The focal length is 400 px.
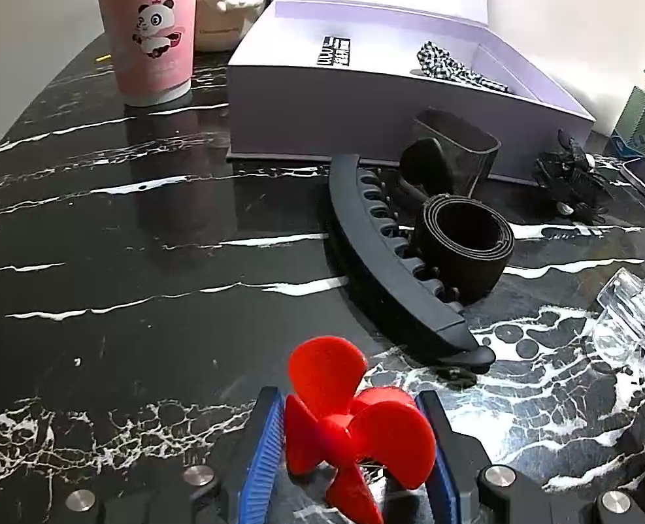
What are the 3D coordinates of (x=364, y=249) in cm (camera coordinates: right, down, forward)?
(1.7, -0.5, 16.2)

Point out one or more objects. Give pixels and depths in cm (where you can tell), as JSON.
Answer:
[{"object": "red propeller", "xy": [352, 429], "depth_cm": 9.3}, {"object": "black ring", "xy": [466, 240]}, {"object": "black cup-shaped holder", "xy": [460, 148], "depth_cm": 17.4}, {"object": "open lavender box", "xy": [398, 76], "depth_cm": 19.2}, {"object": "black clip", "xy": [571, 174], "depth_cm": 20.2}, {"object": "black curved rack", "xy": [391, 272], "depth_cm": 15.5}]

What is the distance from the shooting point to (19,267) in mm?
162

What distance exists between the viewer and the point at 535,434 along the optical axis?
124 millimetres

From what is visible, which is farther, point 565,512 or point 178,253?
point 178,253

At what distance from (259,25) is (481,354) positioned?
278 millimetres

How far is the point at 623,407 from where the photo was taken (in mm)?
131

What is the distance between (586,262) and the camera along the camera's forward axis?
0.19 meters

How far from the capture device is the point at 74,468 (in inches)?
4.10

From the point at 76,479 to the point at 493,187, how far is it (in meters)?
0.26

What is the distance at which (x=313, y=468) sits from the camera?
0.12 m

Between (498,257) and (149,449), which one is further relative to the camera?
(498,257)

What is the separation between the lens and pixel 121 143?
0.24 meters

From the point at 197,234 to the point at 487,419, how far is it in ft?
0.49

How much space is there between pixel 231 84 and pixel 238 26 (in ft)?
0.69

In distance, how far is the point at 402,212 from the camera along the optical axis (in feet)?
0.68

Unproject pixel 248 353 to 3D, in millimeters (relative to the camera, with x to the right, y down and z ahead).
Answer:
(-27, 33, 142)

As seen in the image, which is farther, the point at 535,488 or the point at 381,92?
the point at 381,92
